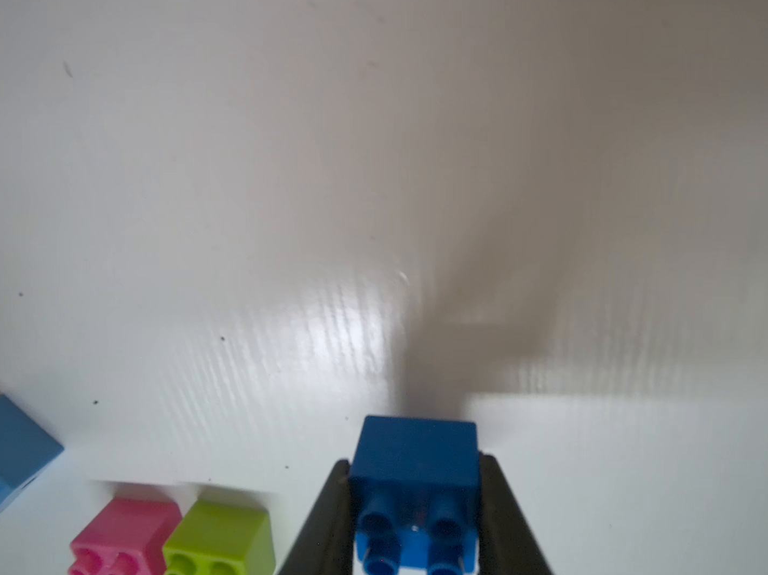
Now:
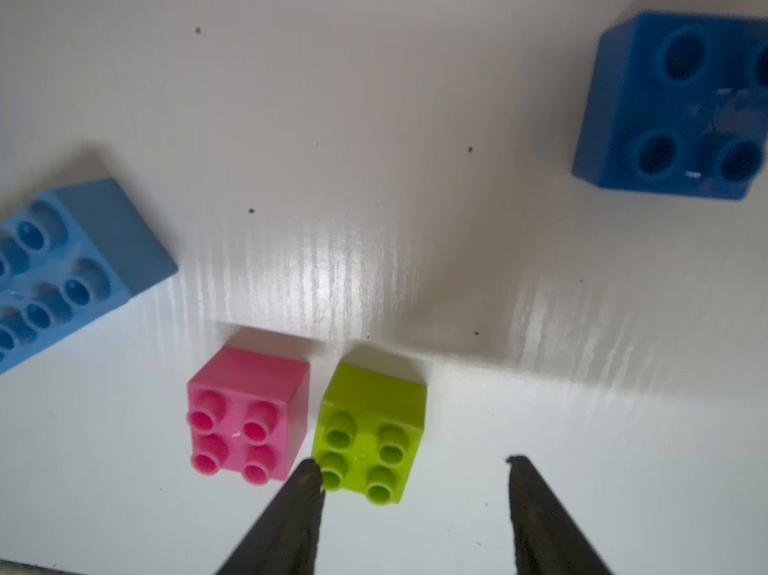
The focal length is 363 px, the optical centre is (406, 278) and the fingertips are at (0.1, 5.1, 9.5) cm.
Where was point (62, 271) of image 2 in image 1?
out of view
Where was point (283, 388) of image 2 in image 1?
[142, 536]
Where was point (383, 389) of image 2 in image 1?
[218, 527]
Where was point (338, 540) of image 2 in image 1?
out of view
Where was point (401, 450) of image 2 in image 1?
out of view
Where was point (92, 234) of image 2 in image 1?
out of view
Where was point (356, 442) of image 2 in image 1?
out of view
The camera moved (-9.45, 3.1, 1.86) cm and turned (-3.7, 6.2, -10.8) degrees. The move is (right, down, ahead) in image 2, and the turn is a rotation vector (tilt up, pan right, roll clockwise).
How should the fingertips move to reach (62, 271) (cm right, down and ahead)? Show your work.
Same point in image 1: out of view, so can't triangulate
Depth by eye ≈ 10.5 cm
Right of the camera = (x - centre x) × depth / focal length = (62 - 406) × 10.5 / 363 = -10.0 cm
Down from the camera = (y - centre y) × depth / focal length = (271 - 278) × 10.5 / 363 = -0.2 cm
From the fingertips = (right, down, depth) - fingertips = (-10.0, -0.2, 10.5) - (0.1, 5.1, 9.5) = (-10.1, -5.3, 1.0) cm
Between the fingers? no
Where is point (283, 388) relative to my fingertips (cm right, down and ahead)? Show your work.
Same point in image 1: (142, 536)
Lens distortion: small
With the camera's turn undone = (142, 536) rotated by (3.7, -6.2, 10.8) degrees = (43, 465)
Parallax in x = 43 - 283 = -240 px
Pixels from centre = 43 - 406 = -363 px
Depth = (focal length × move right - pixels from centre × move ahead) / parallax = (363 × (-9.45) - (-363) × 1.86) / (-240) = (-3430.35 - (-675.18)) / (-240) = -2755.17 / (-240) = 11.5 cm
Right of the camera ≈ -3.9 cm
Down from the camera ≈ 3.3 cm
From the fingertips = (right, down, depth) - fingertips = (-3.9, 3.3, 11.5) - (0.1, 5.1, 9.5) = (-4.0, -1.8, 2.0) cm
Between the fingers? no
